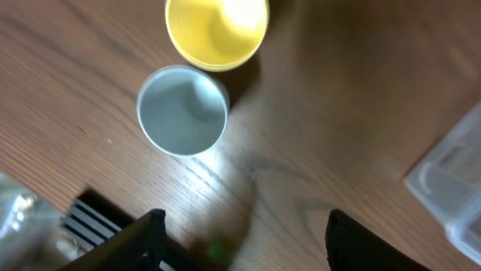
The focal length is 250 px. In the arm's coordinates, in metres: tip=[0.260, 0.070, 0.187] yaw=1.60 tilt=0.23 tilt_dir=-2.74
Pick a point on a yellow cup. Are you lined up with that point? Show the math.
Yellow cup: pixel (218, 27)
Where the gripper would land: (255, 124)
Gap right in the image ≈ -0.043 m
Gap up in the image ≈ 0.105 m
Image right, in the arm's axes = (cos(yaw), sin(yaw)) = (cos(1.60), sin(1.60)) = (-0.029, 1.000)
Image up, in the arm's axes = (-sin(yaw), cos(yaw)) = (-1.000, -0.029)
Move = gap right × image right + gap up × image up = -0.043 × (-0.029, 1.000) + 0.105 × (-1.000, -0.029) = (-0.104, -0.046) m
Goal = tip + move = (0.260, 0.070) + (-0.104, -0.046) = (0.156, 0.024) m
Length of the move = √((-0.104)² + (-0.046)²) = 0.114 m
Lined up (within 0.02 m)? 0.114 ≥ 0.02, so no
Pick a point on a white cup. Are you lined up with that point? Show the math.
White cup: pixel (183, 101)
Where the gripper would land: (255, 124)
Gap right in the image ≈ -0.085 m
Gap up in the image ≈ 0.026 m
Image right, in the arm's axes = (cos(yaw), sin(yaw)) = (cos(1.60), sin(1.60)) = (-0.029, 1.000)
Image up, in the arm's axes = (-sin(yaw), cos(yaw)) = (-1.000, -0.029)
Move = gap right × image right + gap up × image up = -0.085 × (-0.029, 1.000) + 0.026 × (-1.000, -0.029) = (-0.024, -0.086) m
Goal = tip + move = (0.260, 0.070) + (-0.024, -0.086) = (0.236, -0.016) m
Length of the move = √((-0.024)² + (-0.086)²) = 0.089 m
Lined up (within 0.02 m)? 0.089 ≥ 0.02, so no
